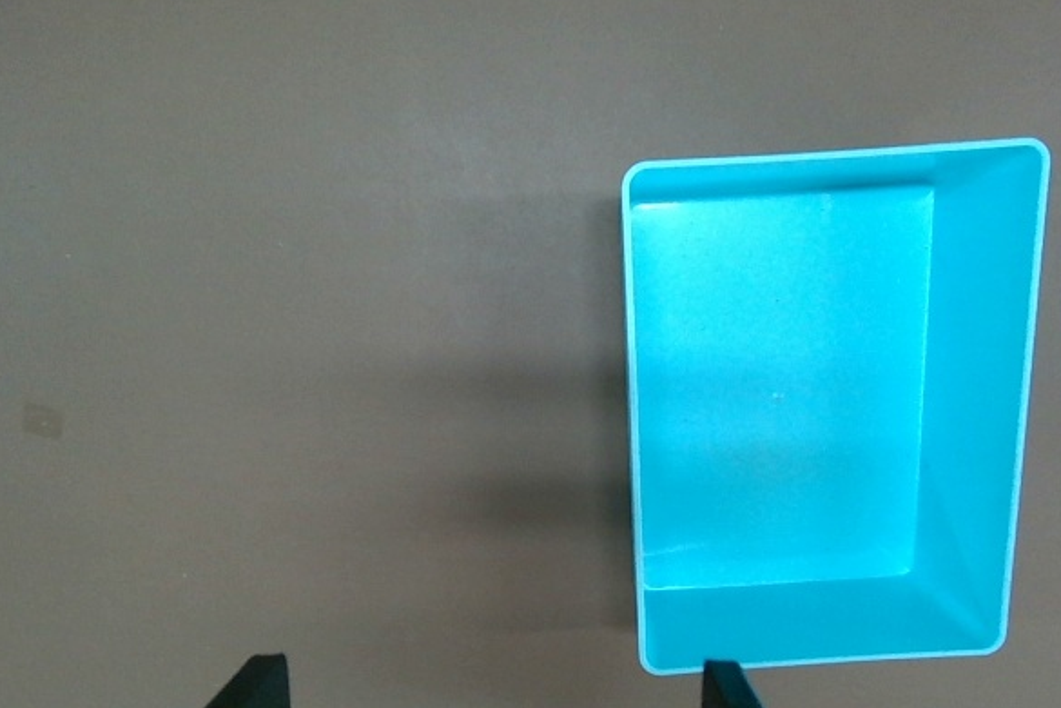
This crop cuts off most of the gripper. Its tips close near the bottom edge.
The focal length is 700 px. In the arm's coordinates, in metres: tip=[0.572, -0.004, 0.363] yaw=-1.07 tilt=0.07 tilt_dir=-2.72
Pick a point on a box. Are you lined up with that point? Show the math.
Box: pixel (980, 420)
Spot straight below the gripper: (531, 410)
Error right in the picture ≈ 0.296 m
Error up in the picture ≈ 0.000 m
Picture right, in the arm's axes = (cos(yaw), sin(yaw)) = (cos(-1.07), sin(-1.07)) = (0.480, -0.877)
Picture up, in the arm's axes = (-sin(yaw), cos(yaw)) = (0.877, 0.480)
Move = error right × picture right + error up × picture up = 0.296 × (0.480, -0.877) + 0.000 × (0.877, 0.480) = (0.142, -0.260) m
Goal = tip + move = (0.572, -0.004) + (0.142, -0.260) = (0.714, -0.264) m
Length of the move = √(0.142² + (-0.260)²) = 0.296 m
Lined up (within 0.02 m)? 0.296 ≥ 0.02, so no
